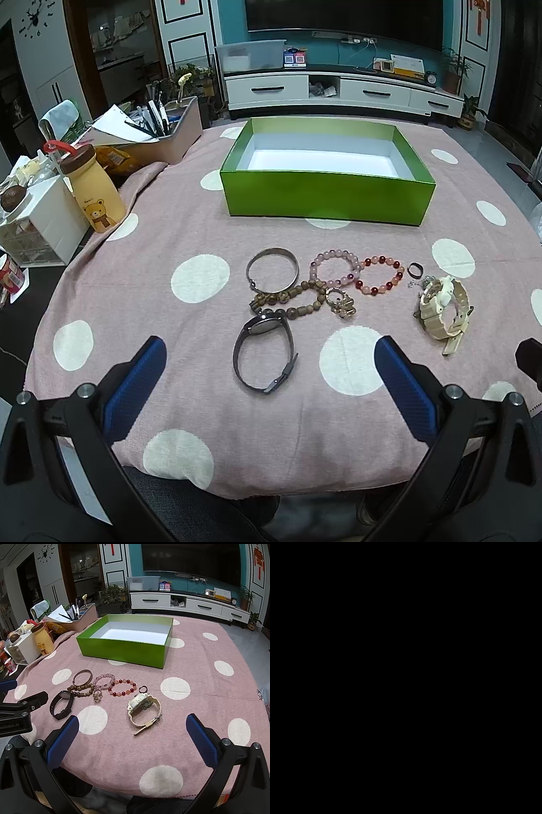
Question: Work out how far the empty green box located at (328,200) is from the camera's viewpoint. Use inches. Leave out the unit.
Answer: 12.1

Question: camera to the dark watch located at (263,359) distance pls
Use inches. Leave out the unit.
Answer: 8.9

Question: How much distance separates the camera from the spot at (104,142), in inches? Leave out the unit.
Answer: 13.5

Question: Tell me which of the gold charm located at (340,301) and the yellow bear bottle located at (97,195) is more distant from the lens.
Answer: yellow bear bottle

